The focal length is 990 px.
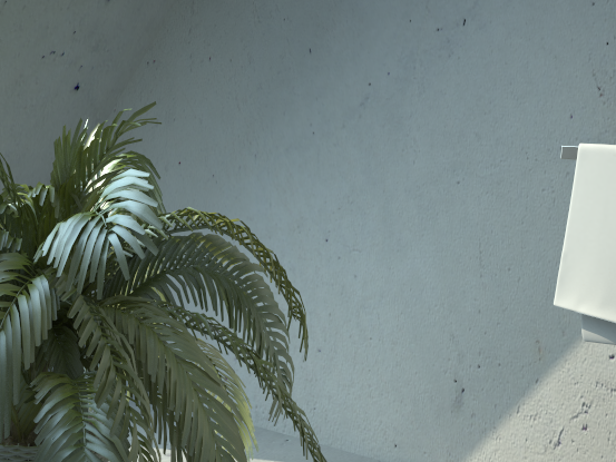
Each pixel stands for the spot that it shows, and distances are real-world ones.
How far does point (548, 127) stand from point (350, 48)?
593 mm

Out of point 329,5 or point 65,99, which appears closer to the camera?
point 329,5

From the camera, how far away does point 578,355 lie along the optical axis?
232cm

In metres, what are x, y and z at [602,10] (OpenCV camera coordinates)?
(0.67, -0.50, 2.25)

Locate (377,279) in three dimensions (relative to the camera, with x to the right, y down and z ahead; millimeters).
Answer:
(182, 129, 2615)

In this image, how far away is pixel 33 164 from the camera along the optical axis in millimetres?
3057

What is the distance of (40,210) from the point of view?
184 centimetres

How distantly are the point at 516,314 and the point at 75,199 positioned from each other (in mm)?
1151

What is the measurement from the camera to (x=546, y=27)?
2.32 metres

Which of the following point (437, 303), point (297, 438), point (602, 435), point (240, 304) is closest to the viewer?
point (240, 304)

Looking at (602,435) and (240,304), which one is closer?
(240,304)

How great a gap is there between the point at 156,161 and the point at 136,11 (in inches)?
18.1

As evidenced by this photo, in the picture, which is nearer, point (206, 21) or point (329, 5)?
point (329, 5)

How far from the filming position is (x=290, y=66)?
2732mm

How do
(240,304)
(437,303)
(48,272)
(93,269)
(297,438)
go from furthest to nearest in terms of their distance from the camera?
(297,438), (437,303), (240,304), (48,272), (93,269)

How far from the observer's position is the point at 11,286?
1555mm

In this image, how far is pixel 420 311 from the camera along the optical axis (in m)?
2.55

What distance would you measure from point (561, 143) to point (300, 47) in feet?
2.60

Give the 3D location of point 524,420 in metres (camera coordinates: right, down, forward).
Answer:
(0.52, 0.46, 2.41)

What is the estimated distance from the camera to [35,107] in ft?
9.42

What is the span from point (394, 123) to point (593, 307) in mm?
751

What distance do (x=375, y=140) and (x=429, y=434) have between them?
2.54ft

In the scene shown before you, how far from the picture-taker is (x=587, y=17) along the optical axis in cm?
227
